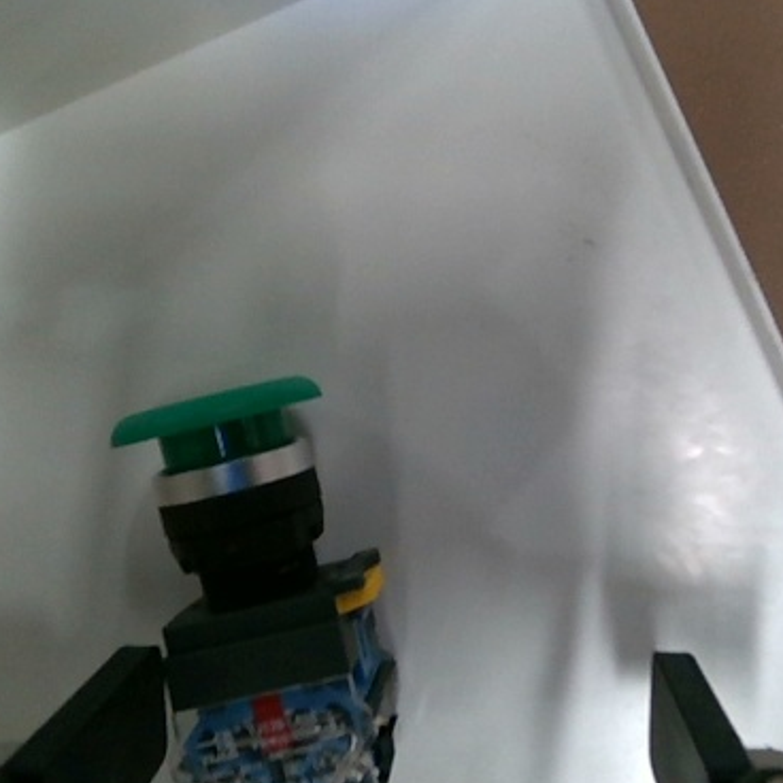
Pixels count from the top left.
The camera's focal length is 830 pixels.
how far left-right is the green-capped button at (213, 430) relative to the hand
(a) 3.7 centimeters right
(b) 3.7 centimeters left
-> b
